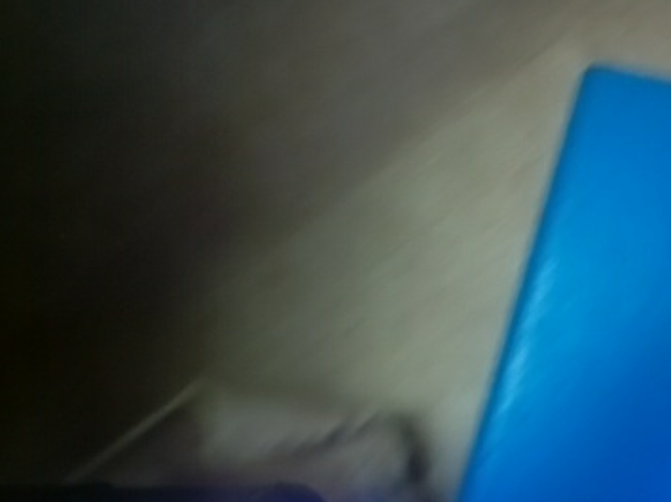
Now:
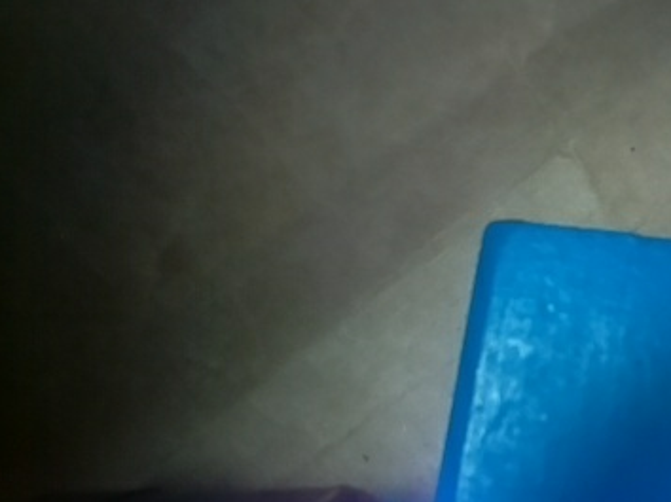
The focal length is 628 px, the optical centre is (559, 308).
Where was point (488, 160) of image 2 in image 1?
[508, 39]
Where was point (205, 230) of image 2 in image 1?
[290, 84]
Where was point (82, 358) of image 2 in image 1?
[193, 182]
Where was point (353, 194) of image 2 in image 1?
[402, 62]
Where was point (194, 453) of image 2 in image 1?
[277, 262]
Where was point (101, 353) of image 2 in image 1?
[208, 179]
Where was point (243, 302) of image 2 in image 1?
[317, 144]
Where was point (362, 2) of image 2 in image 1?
out of view
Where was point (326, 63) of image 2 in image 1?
out of view
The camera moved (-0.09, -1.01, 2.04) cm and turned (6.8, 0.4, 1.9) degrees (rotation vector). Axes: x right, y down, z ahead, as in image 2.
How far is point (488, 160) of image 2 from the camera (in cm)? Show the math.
Same point in image 1: (508, 39)
Lens distortion: small
With the camera's turn undone = (508, 39) rotated by (-6.8, -0.4, -1.9) degrees = (498, 125)
Disparity in y = 125 - 160 = -35 px
Pixels from centre = 125 - 308 = -183 px
Depth = (focal length * move down - pixels from centre * move ahead) / disparity = (628 * (-1.01) - (-183) * 2.04) / (-35) = (-634.28 - (-373.32)) / (-35) = -260.96 / (-35) = 7.5 cm
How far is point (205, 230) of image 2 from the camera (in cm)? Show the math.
Same point in image 1: (290, 84)
Lens distortion: too large to triangulate
Depth by eye ≈ 5.9 cm
